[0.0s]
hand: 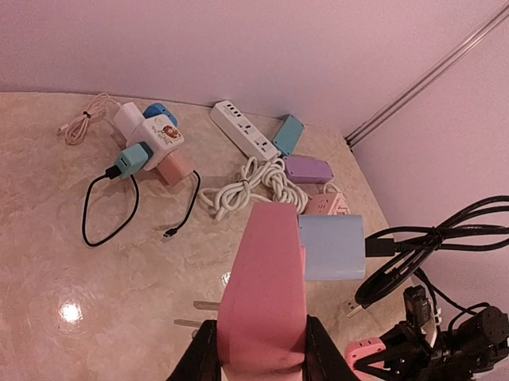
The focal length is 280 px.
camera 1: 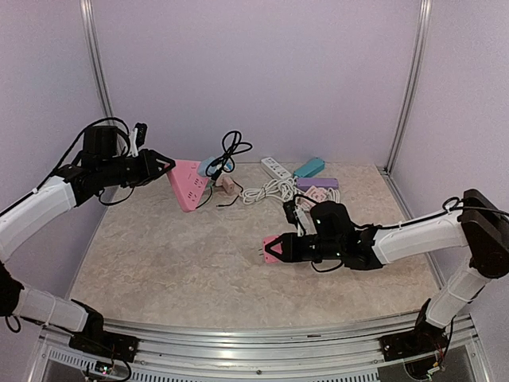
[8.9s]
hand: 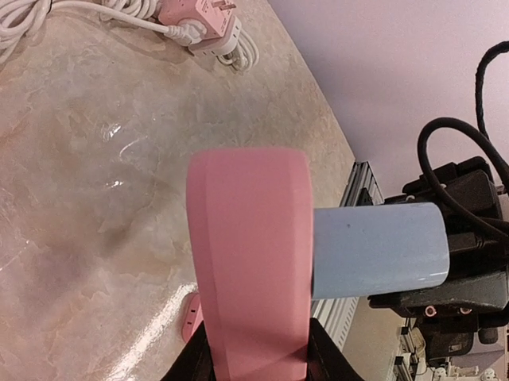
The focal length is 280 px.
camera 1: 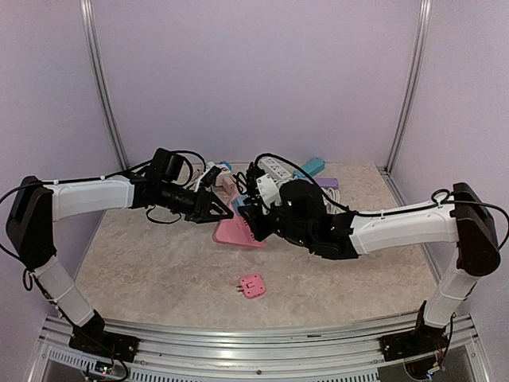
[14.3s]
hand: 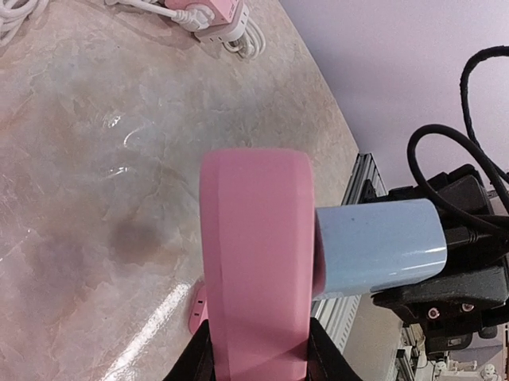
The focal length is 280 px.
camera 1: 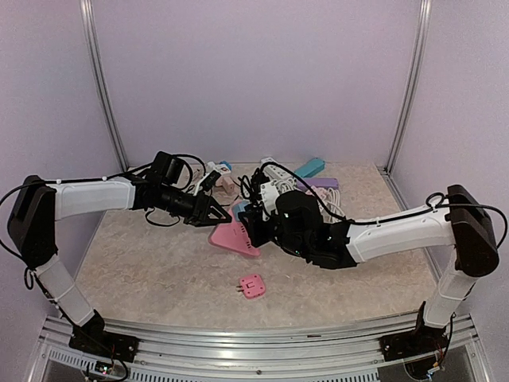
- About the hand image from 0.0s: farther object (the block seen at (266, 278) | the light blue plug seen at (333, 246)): the light blue plug
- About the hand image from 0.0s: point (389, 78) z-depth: 0.691 meters
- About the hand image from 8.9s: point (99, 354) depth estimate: 0.177 meters
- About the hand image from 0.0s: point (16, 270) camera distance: 0.238 meters
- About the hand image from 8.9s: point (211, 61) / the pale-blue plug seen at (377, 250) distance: 0.360 meters
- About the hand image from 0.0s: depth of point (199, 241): 0.412 meters
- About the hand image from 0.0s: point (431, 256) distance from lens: 0.727 meters
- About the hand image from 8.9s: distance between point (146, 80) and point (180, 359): 0.282 meters
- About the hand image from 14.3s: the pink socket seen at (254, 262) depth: 0.071 meters
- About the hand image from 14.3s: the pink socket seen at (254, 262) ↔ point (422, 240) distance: 0.054 meters
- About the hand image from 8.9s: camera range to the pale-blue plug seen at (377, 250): 0.071 meters
